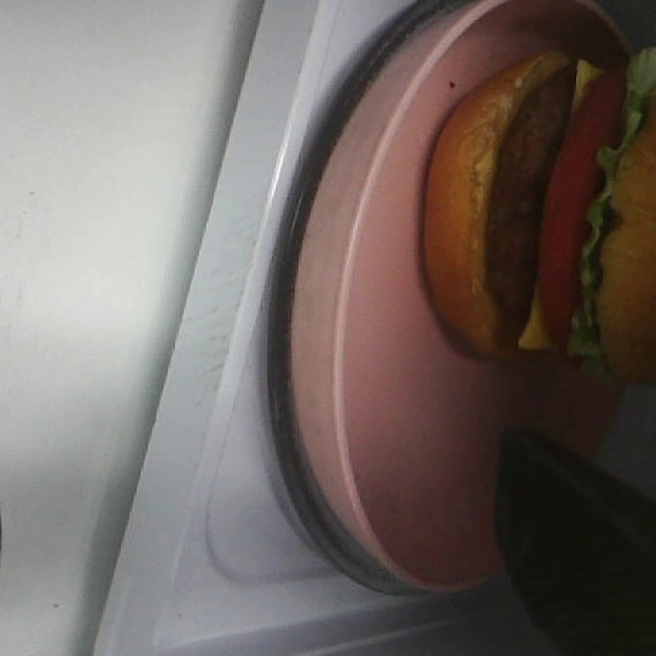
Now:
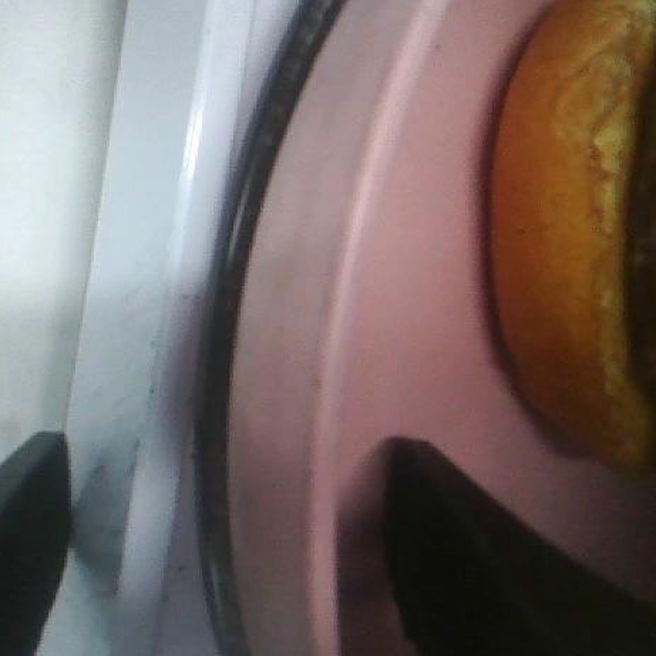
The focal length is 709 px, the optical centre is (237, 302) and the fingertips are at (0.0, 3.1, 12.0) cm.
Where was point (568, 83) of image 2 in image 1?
[465, 137]
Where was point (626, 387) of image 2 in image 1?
[483, 293]
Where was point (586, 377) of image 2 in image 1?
[464, 286]
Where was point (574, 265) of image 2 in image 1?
[461, 226]
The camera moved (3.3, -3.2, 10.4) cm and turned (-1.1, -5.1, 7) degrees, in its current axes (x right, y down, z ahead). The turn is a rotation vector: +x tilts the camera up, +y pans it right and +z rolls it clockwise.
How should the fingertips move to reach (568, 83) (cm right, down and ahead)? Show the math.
Match in image 1: (465, 137)
Lens distortion: too large to triangulate
Depth by eye ~ 11.0 cm
Right of the camera = (x - centre x) * depth / focal length = (568 - 237) * 11.0 / 709 = 5.1 cm
Down from the camera = (y - centre y) * depth / focal length = (83 - 302) * 11.0 / 709 = -3.4 cm
From the fingertips = (right, down, depth) - fingertips = (5.1, -3.4, 11.0) - (0.0, 3.1, 12.0) = (5.1, -6.5, -1.0) cm
Would the fingertips close on that exact spot? no
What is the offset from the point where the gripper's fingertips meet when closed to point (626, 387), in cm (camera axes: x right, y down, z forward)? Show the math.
Match in image 1: (483, 293)
Lens distortion: small
Corrected for the turn = (483, 293) rotated by (1.1, 5.1, -7) degrees = (552, 244)
Parallax in y = 244 - 387 = -143 px
Pixels from centre = 244 - 302 = -58 px
Depth = (focal length * move down - pixels from centre * move ahead) / parallax = (709 * (-3.2) - (-58) * 10.4) / (-143) = (-2268.8 - (-603.2)) / (-143) = -1665.6 / (-143) = 11.6 cm
Right of the camera = (x - centre x) * depth / focal length = (626 - 237) * 11.6 / 709 = 6.4 cm
Down from the camera = (y - centre y) * depth / focal length = (387 - 302) * 11.6 / 709 = 1.4 cm
From the fingertips = (right, down, depth) - fingertips = (6.4, 1.4, 11.6) - (0.0, 3.1, 12.0) = (6.4, -1.7, -0.4) cm
Would the fingertips close on that exact spot? no
